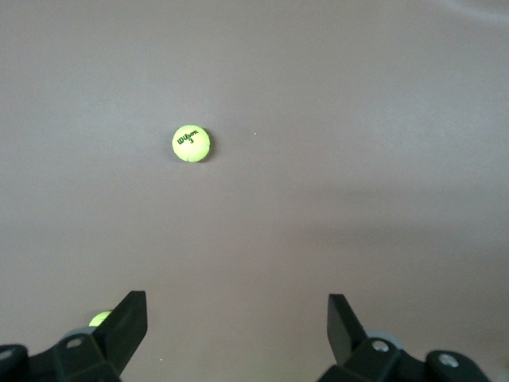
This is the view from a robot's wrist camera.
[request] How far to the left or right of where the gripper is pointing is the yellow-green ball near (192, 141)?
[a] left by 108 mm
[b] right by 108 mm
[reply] [a] left by 108 mm
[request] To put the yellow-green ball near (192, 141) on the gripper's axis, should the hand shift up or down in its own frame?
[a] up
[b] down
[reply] [a] up
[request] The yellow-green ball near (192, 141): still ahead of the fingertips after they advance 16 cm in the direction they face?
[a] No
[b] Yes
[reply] [b] Yes
